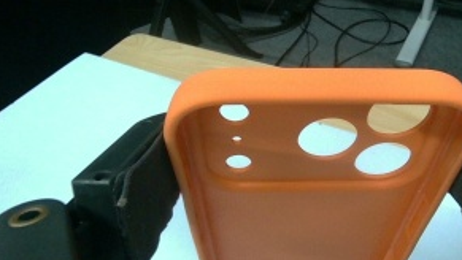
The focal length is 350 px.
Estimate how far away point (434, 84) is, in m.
0.07
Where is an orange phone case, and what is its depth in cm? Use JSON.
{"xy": [308, 225], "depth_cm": 10.7}
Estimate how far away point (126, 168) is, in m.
0.07
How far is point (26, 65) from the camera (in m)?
1.05
